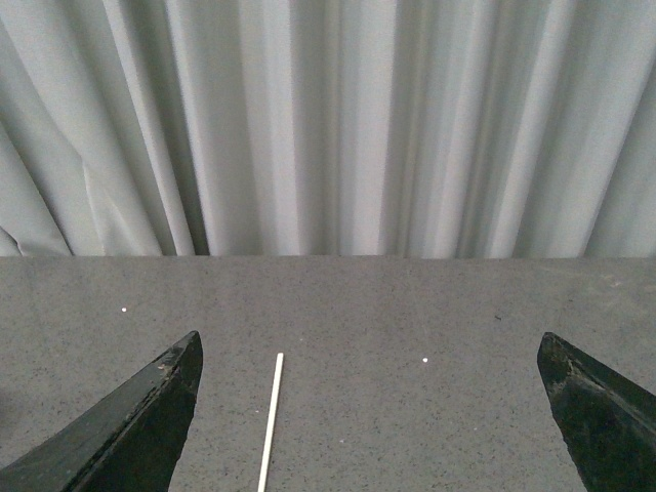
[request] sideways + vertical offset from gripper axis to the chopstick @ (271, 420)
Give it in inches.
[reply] left: 2.6, down: 11.2
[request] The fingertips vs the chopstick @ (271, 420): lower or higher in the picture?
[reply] higher
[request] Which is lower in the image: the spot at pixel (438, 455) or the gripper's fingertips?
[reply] the spot at pixel (438, 455)
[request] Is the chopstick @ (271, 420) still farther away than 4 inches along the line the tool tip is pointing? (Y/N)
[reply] Y
